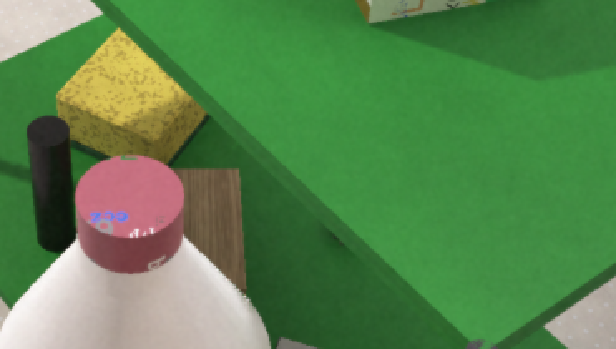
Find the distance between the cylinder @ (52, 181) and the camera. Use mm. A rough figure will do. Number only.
710

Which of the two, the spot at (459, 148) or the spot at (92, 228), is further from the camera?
spot at (459, 148)

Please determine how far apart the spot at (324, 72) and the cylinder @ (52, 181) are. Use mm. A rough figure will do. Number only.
291

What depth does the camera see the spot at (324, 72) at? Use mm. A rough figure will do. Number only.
454

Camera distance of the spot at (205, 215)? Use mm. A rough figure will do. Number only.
731

